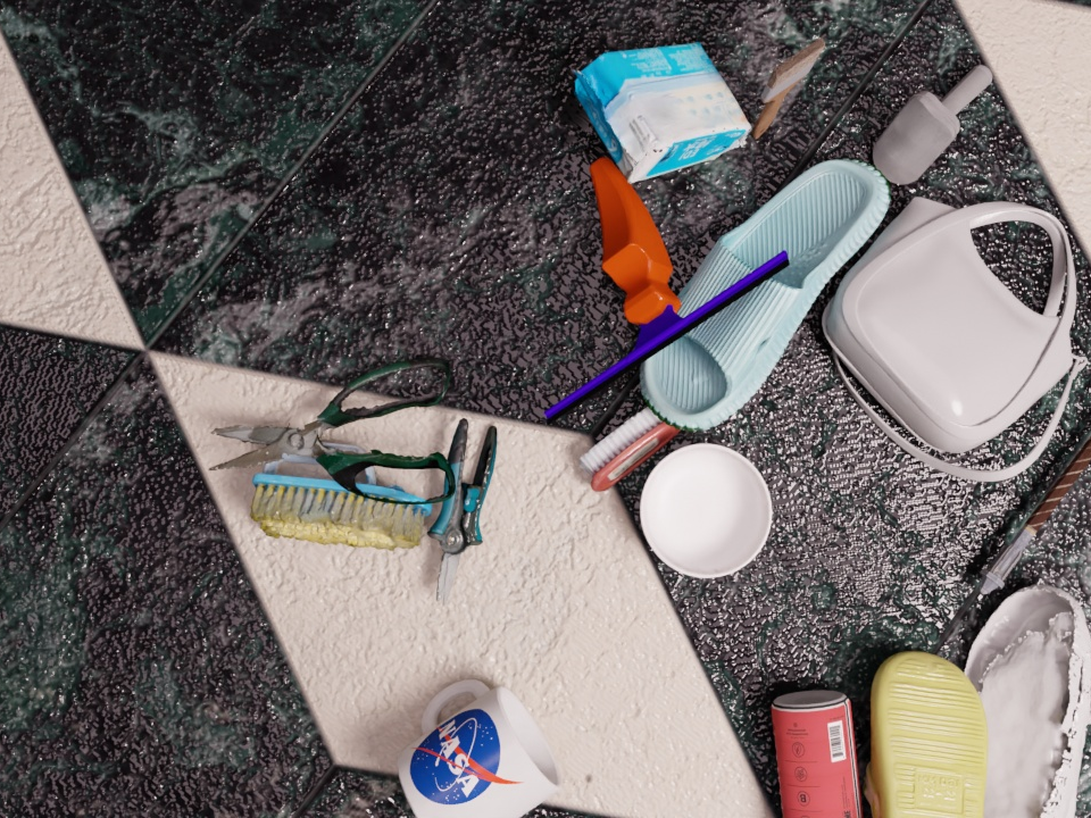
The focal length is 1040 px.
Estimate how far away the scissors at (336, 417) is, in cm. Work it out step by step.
Edges: (210, 468), (449, 468)
Actual span parallel to the image plane ≈ 19.0 cm
Span in the image = 449 - 210 = 239 px
Depth = focal length × actual span / span in the image = 1040 × 19.0 / 239 = 82.7 cm
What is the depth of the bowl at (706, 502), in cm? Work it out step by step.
Edges: (706, 442), (706, 578)
Actual span parallel to the image plane ≈ 10.9 cm
Span in the image = 578 - 442 = 136 px
Depth = focal length × actual span / span in the image = 1040 × 10.9 / 136 = 83.4 cm
